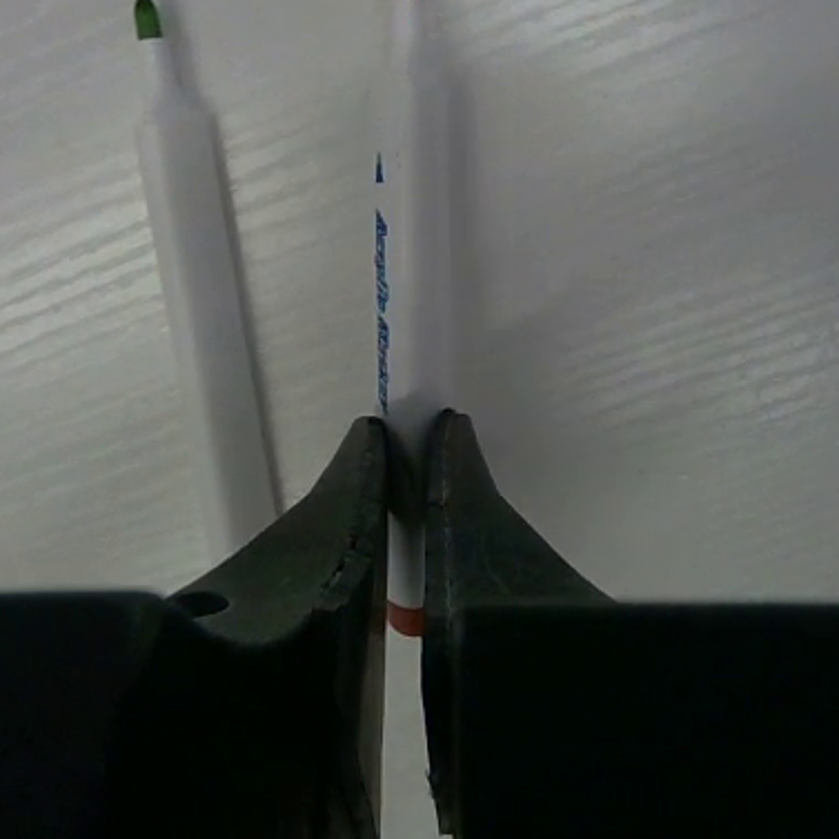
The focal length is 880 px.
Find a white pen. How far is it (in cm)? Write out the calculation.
Location: (179, 145)
Endpoints: (161, 282), (236, 269)
Apparent size = sqrt((236 - 161)^2 + (282 - 269)^2) = 76 px
Actual size ≈ 1.4 cm
Depth = focal length * actual size / apparent size = 880 * 1.4 / 76 = 16.2 cm
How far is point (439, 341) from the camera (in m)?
0.15
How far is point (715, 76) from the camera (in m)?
0.15
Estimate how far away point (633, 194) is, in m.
0.15
